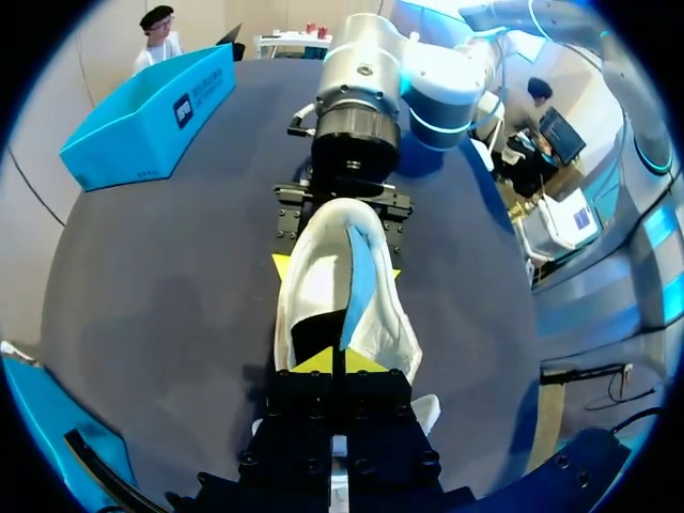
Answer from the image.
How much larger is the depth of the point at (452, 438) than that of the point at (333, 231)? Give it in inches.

1.7 inches.

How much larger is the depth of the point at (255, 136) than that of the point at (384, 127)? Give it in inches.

8.0 inches.

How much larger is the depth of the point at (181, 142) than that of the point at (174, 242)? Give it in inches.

1.7 inches.

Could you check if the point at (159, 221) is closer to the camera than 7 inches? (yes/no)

No.

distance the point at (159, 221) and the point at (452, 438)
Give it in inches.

19.4 inches.

